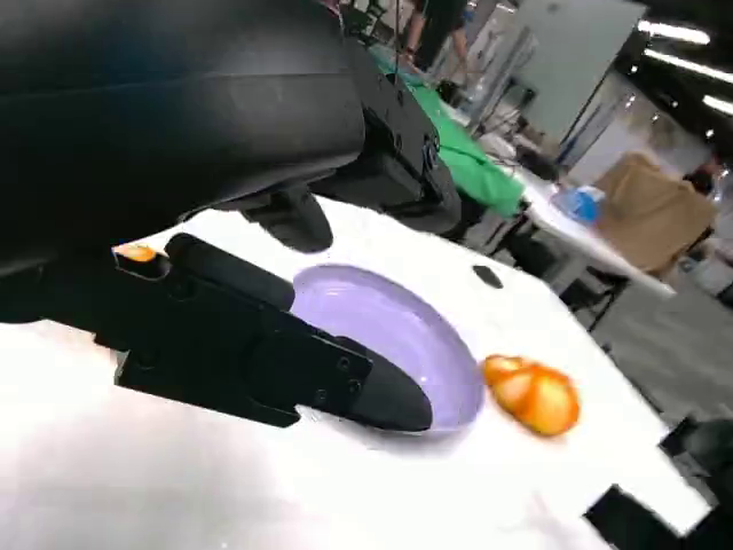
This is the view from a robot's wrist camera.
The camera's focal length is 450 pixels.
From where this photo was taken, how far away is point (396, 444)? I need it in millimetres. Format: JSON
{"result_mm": 337}
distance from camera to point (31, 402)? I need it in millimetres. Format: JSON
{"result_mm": 230}
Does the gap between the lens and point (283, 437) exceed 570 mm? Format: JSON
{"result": false}
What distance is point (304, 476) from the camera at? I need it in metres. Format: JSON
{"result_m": 0.276}
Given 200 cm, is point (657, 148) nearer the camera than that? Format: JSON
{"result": false}
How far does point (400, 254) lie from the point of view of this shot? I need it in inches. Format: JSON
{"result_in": 24.4}
